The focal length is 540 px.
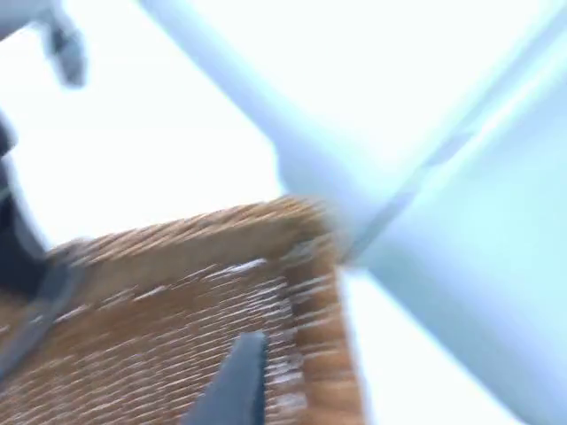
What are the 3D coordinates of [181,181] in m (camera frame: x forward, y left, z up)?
(0.521, 0.098, 0.045)

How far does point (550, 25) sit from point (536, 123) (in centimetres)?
7.4

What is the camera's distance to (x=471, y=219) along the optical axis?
19.82 inches

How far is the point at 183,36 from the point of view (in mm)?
628

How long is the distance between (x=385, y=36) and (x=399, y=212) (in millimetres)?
178

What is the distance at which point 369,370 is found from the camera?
19.52 inches

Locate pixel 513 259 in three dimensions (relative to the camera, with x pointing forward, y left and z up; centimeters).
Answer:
(49.8, -21.1, -2.9)

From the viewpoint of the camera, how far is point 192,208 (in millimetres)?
511

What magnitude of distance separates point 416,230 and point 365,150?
98mm

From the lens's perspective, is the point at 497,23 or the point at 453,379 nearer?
the point at 497,23

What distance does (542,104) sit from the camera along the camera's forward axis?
1.327 feet

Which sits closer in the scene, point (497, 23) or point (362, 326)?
point (497, 23)

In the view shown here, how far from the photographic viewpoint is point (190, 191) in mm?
519

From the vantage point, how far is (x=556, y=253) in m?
0.465

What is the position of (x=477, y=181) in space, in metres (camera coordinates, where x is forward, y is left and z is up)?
(0.477, -0.171, 0.041)

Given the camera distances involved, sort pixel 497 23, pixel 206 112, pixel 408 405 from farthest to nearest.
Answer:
pixel 206 112
pixel 408 405
pixel 497 23

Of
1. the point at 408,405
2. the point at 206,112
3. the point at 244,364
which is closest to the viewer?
the point at 244,364

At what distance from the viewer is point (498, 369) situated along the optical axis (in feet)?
1.799

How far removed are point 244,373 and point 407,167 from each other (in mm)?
452

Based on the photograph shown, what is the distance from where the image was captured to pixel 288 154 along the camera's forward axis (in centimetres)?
60.4

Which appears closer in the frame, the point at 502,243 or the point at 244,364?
the point at 244,364

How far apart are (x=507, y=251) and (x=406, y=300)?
11.1 cm

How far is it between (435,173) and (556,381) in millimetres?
245
